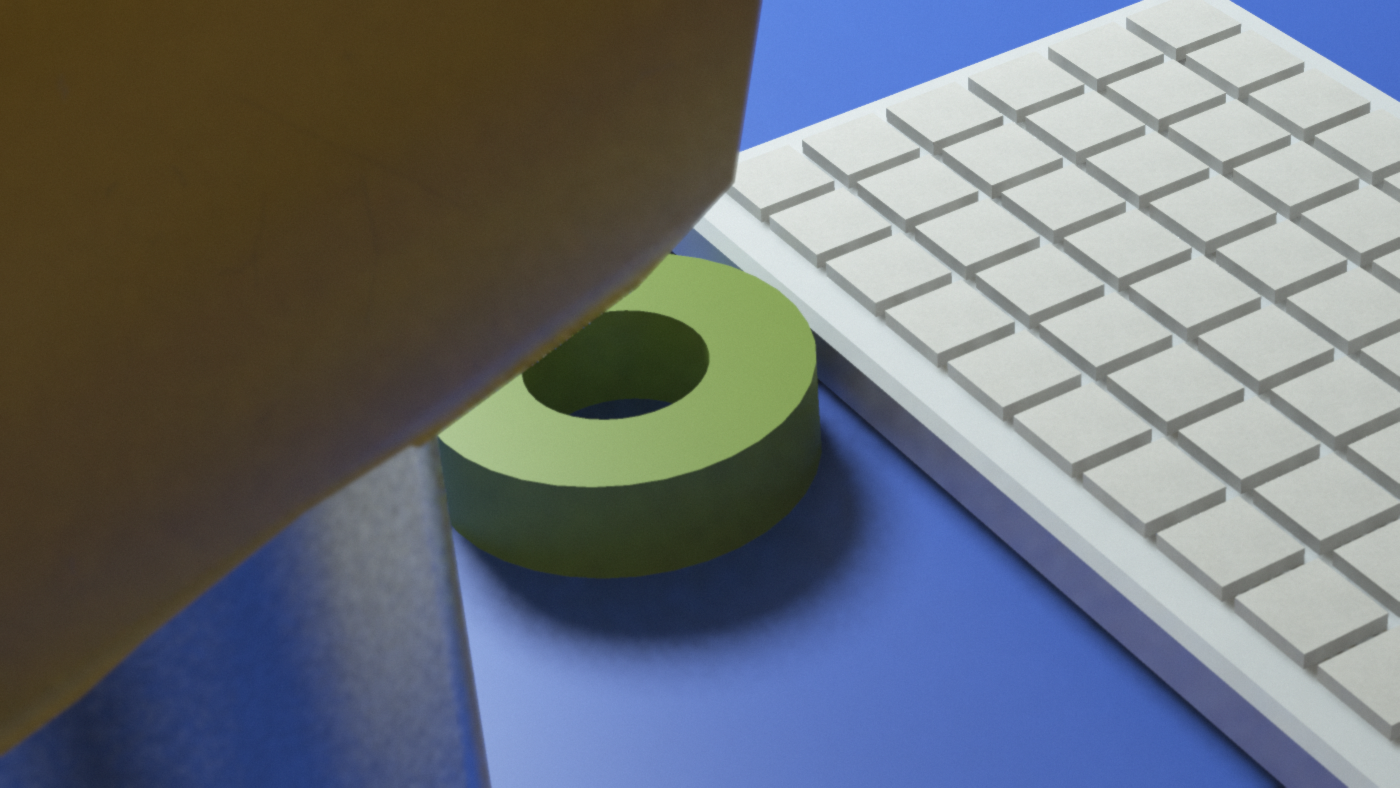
Of pixel (x=551, y=291) and pixel (x=838, y=357), the one sitting further away is pixel (x=838, y=357).
The camera sees pixel (x=1099, y=269) at a depth of 533 mm.
The scene depth at pixel (x=405, y=678) is 275 mm.
The direct distance between pixel (x=749, y=551) and pixel (x=1099, y=269) works out to 84 mm.
Of pixel (x=387, y=767) and pixel (x=749, y=551), the more remote from the camera is pixel (x=749, y=551).
